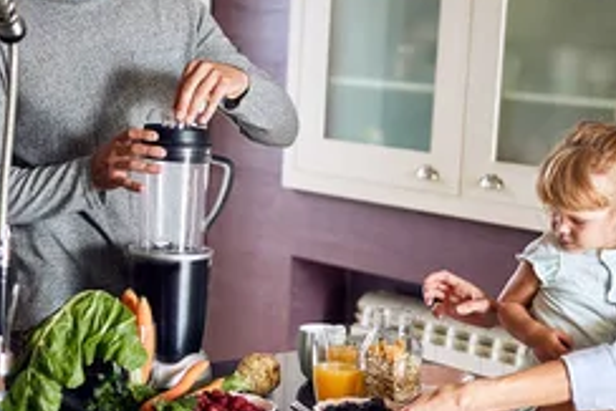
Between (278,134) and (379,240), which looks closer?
(278,134)

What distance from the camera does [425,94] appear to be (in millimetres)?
3610

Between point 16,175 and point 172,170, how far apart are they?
290 millimetres

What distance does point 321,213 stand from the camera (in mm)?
3984

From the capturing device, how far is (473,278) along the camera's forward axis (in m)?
3.54

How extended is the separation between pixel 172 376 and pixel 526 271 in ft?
1.84

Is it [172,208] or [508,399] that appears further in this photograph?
[172,208]

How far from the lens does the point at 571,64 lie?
3.27 meters

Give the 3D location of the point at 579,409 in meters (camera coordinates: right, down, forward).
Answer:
(0.35, 0.27, 1.83)

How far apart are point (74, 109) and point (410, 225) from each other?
1.42 m

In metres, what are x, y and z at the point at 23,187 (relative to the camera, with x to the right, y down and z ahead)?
(-0.48, -0.03, 2.34)

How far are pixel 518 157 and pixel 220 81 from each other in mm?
1334

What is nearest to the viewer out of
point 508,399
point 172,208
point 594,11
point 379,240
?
point 508,399

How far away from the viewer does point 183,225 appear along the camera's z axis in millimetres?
2344

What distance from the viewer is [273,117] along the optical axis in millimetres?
2476

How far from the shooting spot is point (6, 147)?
1592 mm

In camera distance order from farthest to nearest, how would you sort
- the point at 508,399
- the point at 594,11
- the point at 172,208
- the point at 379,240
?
1. the point at 379,240
2. the point at 594,11
3. the point at 172,208
4. the point at 508,399

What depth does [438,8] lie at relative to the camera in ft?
11.8

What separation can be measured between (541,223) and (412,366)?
4.72ft

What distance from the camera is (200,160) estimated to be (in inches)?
86.7

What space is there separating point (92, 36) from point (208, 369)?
708 mm

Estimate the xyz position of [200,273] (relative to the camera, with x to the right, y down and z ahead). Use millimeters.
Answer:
(-170, 108, 2197)
